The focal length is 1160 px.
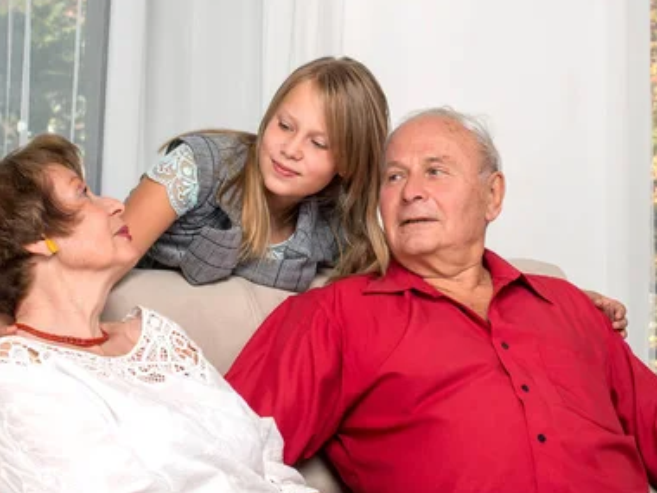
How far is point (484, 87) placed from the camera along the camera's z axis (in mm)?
3918

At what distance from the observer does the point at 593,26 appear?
4.03 metres

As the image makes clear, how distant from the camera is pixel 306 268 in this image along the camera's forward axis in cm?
239

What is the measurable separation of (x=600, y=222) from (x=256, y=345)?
2.26m

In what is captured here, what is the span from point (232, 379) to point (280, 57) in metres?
1.57

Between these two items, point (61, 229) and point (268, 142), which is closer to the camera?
point (61, 229)

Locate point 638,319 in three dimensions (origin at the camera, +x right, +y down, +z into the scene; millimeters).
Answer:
(1046, 245, 3882)

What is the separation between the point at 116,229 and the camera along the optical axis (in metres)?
1.86

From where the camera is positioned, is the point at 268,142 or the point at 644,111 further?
the point at 644,111

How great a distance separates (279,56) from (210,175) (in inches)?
45.5

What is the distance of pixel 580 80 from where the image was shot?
13.2ft

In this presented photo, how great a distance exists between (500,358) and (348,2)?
188 cm

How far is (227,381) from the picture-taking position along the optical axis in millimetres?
2014

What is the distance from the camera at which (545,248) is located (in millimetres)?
4036

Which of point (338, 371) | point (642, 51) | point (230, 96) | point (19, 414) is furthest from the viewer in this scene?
point (642, 51)

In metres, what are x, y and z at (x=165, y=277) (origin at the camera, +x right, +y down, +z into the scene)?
(-0.31, 0.06, 2.23)

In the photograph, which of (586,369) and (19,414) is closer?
(19,414)

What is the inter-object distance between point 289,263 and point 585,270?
6.45ft

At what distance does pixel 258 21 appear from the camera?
10.7ft

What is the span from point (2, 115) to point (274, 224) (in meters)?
0.86

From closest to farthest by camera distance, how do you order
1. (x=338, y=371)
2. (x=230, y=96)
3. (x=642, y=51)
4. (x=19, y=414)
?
1. (x=19, y=414)
2. (x=338, y=371)
3. (x=230, y=96)
4. (x=642, y=51)

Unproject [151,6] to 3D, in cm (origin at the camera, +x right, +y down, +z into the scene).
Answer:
(-48, -65, 315)

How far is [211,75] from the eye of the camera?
3.19 metres
